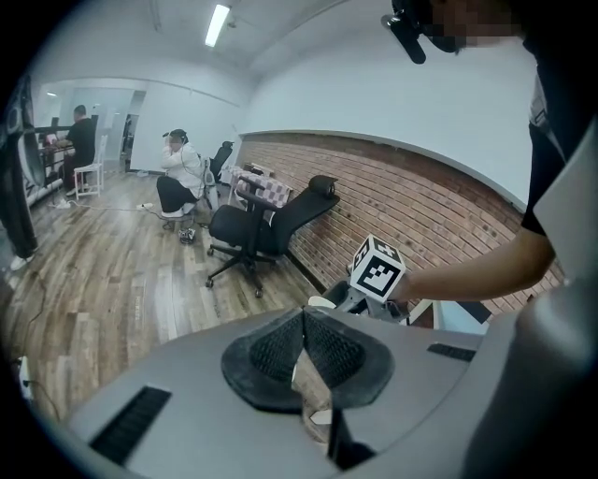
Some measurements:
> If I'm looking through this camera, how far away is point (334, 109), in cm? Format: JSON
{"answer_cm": 105.4}
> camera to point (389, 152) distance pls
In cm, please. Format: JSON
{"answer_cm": 88.3}
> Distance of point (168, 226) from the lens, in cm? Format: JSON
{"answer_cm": 123.8}
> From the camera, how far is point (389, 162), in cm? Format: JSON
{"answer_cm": 89.2}
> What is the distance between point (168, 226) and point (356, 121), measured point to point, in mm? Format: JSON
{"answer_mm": 2117}
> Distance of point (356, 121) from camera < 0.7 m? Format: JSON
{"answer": false}
